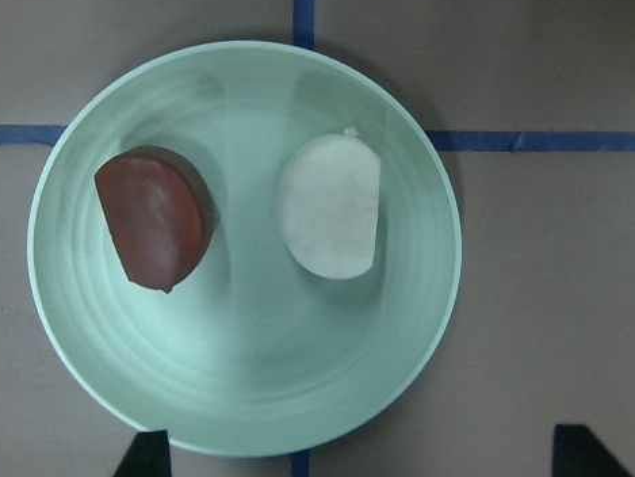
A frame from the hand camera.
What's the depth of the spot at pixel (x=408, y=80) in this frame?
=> 299 mm.
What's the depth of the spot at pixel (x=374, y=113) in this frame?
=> 283 mm.
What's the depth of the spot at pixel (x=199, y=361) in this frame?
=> 325 mm.
